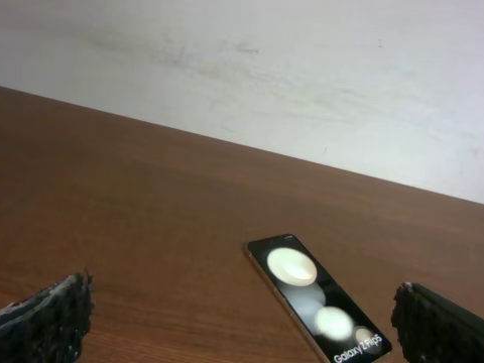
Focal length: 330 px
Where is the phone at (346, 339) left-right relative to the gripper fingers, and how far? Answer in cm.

Right by 9 cm

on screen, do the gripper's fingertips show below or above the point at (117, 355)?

Above

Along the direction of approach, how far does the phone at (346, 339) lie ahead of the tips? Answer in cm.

About 13 cm

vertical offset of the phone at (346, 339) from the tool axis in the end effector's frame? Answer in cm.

Down by 19 cm

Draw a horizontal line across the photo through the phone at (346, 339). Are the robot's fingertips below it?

No

